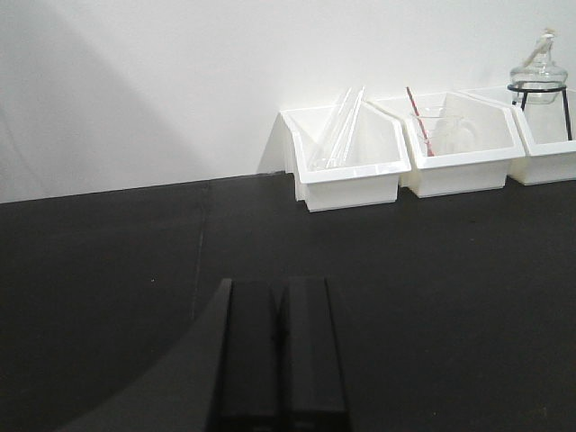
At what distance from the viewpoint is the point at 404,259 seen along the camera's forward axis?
0.498m

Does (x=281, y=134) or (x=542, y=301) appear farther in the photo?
(x=281, y=134)

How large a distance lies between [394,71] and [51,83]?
0.578m

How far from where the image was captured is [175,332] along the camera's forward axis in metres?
0.413

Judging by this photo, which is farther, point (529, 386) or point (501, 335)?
point (501, 335)

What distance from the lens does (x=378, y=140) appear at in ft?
2.236

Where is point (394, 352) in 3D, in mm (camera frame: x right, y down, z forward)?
(96, 129, 366)

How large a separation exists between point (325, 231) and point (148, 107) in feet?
1.288

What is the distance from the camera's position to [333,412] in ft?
0.211

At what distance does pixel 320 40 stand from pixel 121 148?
0.393 meters

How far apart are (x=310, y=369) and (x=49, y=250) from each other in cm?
60.4

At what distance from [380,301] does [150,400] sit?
1.276ft

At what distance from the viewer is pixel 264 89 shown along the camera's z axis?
77.4 centimetres

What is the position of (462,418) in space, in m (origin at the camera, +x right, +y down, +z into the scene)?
(0.125, 0.151, 0.303)

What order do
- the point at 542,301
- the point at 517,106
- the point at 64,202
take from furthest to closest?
1. the point at 64,202
2. the point at 517,106
3. the point at 542,301

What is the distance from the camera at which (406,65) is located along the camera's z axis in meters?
0.785

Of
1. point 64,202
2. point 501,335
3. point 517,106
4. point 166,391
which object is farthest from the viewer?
point 64,202

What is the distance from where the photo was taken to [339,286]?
18.05 inches

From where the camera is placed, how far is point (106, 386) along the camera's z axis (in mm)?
356

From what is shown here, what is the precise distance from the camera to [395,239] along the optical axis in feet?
1.777

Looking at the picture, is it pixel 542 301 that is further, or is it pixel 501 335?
pixel 542 301

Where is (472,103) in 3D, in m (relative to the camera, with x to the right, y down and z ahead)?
(0.310, -0.148, 0.714)

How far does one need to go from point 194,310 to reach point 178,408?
392 millimetres
